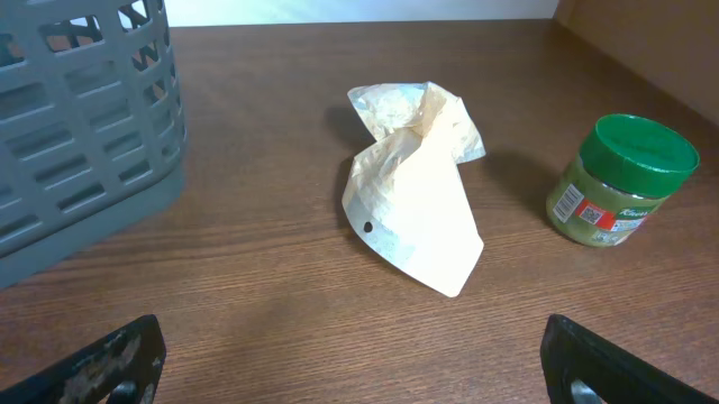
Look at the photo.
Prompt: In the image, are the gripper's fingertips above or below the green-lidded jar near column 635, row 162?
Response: below

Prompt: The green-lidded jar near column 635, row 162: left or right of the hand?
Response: right

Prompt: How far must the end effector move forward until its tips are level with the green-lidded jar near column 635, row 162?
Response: 15.5 cm

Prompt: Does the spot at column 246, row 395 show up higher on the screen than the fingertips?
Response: no

